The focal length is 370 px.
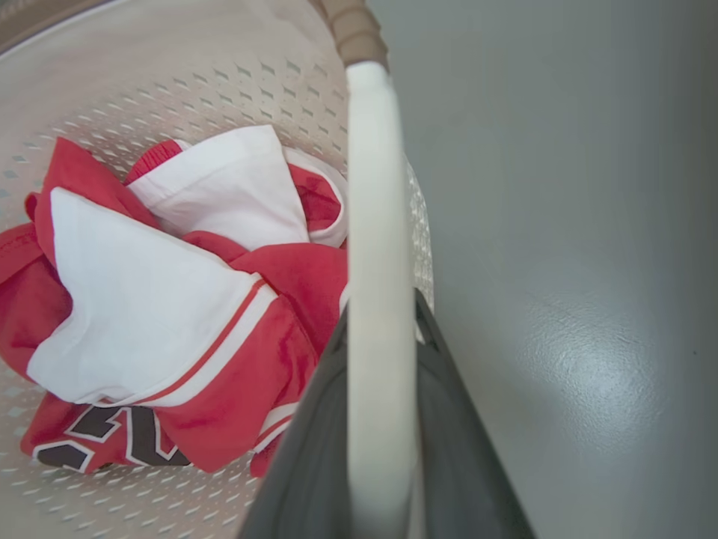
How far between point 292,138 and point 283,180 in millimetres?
23

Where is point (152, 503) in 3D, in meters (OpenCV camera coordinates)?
(-0.116, 0.131, 0.205)

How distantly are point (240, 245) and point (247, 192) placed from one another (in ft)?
0.100

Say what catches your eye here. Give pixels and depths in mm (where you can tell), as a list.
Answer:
- jersey (148,314): 188 mm
- handle (375,186)

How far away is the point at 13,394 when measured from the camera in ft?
0.766

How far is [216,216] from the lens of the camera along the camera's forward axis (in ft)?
0.681

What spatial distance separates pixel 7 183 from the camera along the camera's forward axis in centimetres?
22.5

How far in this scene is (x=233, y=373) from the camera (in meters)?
0.190

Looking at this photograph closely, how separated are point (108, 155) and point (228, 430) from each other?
177 millimetres

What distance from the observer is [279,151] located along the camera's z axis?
191 mm

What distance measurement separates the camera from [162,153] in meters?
0.205

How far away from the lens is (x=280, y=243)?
198 millimetres

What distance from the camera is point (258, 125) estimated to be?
19.4 cm

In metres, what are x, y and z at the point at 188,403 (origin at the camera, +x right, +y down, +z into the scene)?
(-0.088, 0.069, 0.192)

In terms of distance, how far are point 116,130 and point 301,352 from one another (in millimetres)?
164
